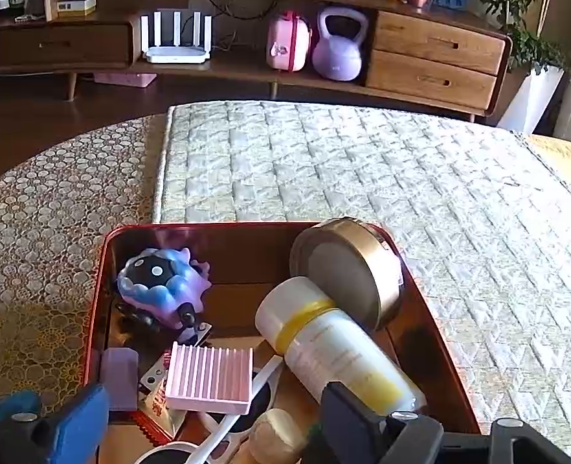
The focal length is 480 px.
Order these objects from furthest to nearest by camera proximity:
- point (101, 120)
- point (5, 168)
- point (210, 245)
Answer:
1. point (101, 120)
2. point (5, 168)
3. point (210, 245)

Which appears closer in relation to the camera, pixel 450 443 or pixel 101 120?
pixel 450 443

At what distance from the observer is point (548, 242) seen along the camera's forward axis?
45.8cm

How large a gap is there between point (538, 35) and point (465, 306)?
1.74m

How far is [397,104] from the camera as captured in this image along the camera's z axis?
5.829 feet

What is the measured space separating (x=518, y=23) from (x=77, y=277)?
1.89m

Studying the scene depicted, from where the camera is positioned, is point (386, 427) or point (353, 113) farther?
point (353, 113)

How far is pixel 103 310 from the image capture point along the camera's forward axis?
260mm

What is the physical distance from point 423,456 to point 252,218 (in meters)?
0.34

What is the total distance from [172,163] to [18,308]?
0.707 ft

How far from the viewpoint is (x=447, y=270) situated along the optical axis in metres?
0.39

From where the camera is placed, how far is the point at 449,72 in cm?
163.0

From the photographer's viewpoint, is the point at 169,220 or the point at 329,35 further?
the point at 329,35

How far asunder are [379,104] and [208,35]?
68.1cm

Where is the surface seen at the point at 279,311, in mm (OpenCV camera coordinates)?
(-3, 43, 265)

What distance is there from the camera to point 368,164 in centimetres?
51.9

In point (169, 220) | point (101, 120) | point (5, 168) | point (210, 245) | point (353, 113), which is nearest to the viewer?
point (210, 245)

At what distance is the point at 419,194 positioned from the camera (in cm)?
48.7

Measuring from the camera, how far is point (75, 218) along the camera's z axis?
391mm

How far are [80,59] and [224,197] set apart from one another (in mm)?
1465

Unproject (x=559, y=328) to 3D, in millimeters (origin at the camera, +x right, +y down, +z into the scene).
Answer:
(234, 74, 356)

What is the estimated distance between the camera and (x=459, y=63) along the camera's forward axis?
5.279 ft

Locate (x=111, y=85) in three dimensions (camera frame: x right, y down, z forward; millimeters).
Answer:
(-688, -609, 1827)
